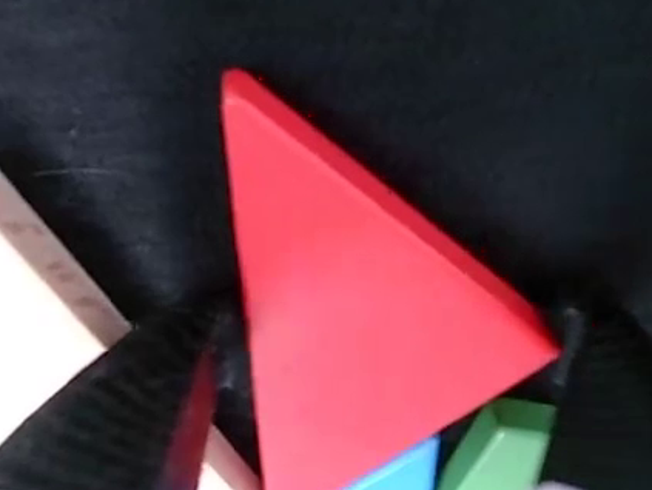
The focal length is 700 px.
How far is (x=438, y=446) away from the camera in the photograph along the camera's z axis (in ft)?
0.47

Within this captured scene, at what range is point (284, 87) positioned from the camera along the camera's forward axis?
0.09 meters

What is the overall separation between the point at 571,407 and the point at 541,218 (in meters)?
0.03

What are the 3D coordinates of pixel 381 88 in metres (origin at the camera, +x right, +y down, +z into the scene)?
(0.007, -0.021, 0.092)

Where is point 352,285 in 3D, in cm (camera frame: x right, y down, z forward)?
(0.4, 0.6, 10.8)

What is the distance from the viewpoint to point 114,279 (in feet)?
0.38

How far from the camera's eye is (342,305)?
0.11 meters

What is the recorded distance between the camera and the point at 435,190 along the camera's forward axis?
104 millimetres

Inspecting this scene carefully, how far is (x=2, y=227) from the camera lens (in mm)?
101

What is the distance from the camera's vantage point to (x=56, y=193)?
102 millimetres

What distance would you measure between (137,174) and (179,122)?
11 millimetres

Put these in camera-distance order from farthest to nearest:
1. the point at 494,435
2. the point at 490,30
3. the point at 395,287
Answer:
the point at 494,435 → the point at 395,287 → the point at 490,30

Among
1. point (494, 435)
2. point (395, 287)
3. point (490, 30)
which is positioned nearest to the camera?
point (490, 30)

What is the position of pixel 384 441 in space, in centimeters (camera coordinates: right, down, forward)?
(1.0, 3.5, 12.8)

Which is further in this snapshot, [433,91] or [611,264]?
[611,264]

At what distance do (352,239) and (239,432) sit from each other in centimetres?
5.8

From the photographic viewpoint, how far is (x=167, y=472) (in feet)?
0.29

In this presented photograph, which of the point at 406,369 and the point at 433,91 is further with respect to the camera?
the point at 406,369

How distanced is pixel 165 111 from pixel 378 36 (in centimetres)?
3.0

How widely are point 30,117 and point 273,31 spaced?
3.6 cm

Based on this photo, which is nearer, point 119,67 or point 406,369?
point 119,67

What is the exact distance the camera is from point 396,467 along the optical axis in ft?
0.44

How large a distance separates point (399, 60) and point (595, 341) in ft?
0.17
